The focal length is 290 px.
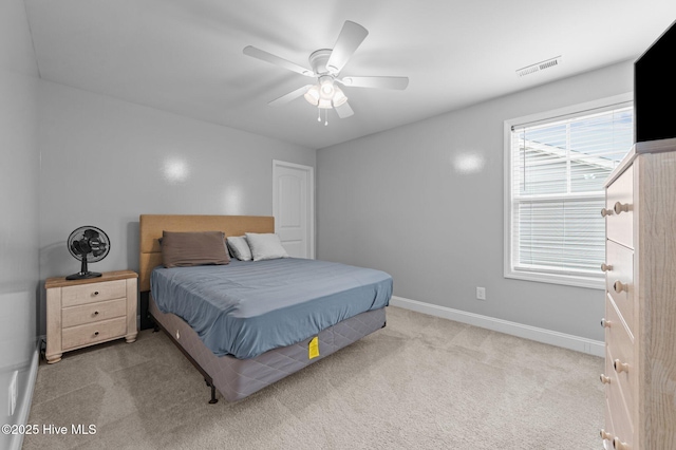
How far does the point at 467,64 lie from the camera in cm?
244

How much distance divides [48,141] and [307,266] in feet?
9.05

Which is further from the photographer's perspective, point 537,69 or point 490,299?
point 490,299

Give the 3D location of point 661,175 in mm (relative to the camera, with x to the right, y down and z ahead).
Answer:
(744, -113, 659)

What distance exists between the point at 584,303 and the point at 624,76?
196 cm

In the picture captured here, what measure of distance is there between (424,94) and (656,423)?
2957 millimetres

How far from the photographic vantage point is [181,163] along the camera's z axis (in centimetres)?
358

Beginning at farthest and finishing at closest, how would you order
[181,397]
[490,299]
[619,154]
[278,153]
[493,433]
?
[278,153] > [490,299] > [619,154] > [181,397] > [493,433]

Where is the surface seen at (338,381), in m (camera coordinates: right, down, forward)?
(0.00, 1.14, 2.09)

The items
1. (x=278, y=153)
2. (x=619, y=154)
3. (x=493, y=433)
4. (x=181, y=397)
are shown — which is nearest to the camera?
(x=493, y=433)

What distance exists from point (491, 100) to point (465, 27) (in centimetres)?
137

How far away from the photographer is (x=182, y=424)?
1.65m

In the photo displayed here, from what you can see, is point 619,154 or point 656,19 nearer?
point 656,19

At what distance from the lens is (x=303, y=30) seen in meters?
1.99

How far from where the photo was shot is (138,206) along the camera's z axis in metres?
3.27

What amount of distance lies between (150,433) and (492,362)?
2.46 metres

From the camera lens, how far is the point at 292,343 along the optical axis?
75.0 inches

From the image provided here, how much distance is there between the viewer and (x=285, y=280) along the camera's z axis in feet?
7.88

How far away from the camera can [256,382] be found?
176 centimetres

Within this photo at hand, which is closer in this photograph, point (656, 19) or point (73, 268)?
point (656, 19)

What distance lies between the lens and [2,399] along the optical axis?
1.20 meters

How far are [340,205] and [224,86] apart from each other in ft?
8.19

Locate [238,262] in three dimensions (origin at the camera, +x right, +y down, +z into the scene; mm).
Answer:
(-1190, 447, 3418)
